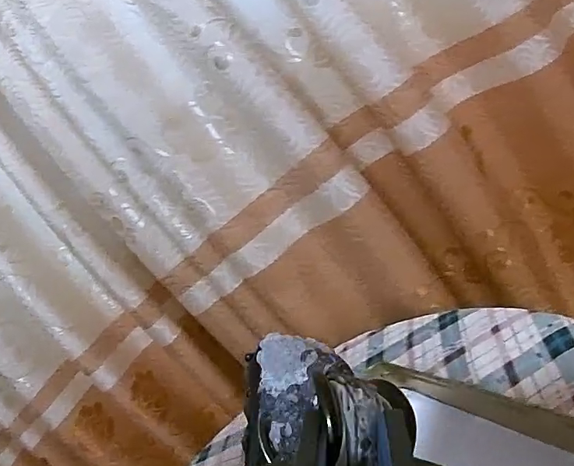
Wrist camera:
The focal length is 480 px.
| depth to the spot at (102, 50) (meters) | 0.48 |
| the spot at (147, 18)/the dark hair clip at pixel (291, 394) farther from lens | spot at (147, 18) |
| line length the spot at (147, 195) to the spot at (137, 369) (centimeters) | 29 |
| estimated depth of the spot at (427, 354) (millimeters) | 393 |
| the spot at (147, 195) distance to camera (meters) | 0.54 |
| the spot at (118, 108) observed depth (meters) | 0.50 |
